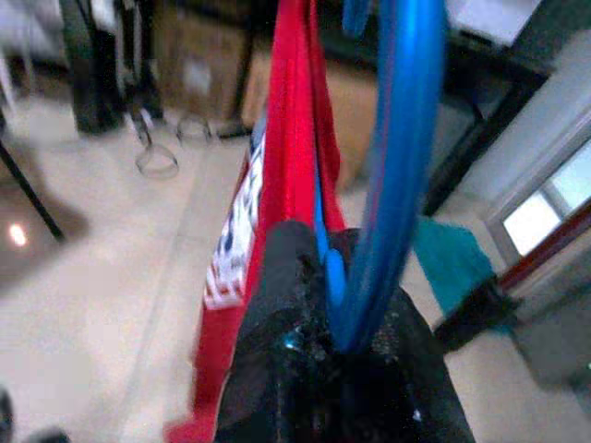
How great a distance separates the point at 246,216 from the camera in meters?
0.256

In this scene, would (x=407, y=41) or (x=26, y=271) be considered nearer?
(x=407, y=41)

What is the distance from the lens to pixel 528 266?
233 mm

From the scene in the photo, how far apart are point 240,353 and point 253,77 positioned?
1.174 metres

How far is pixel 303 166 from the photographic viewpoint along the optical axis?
0.128 meters

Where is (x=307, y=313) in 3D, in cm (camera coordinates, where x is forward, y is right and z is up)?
(6.0, 0.2, -1.6)

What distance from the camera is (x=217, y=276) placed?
0.311 meters

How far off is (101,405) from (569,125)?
1575 millimetres

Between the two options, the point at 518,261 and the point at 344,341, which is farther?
the point at 518,261

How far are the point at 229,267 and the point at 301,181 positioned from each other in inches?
7.00

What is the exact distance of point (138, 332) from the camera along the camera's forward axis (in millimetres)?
867

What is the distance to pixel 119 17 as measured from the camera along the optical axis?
3.833 feet

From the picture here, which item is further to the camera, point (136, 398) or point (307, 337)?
point (136, 398)

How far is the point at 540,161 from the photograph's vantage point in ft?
4.289

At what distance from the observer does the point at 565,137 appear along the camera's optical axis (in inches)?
48.66

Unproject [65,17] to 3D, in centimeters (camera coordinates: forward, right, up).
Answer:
(106.5, -67.2, 57.2)

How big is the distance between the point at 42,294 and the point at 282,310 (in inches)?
40.49
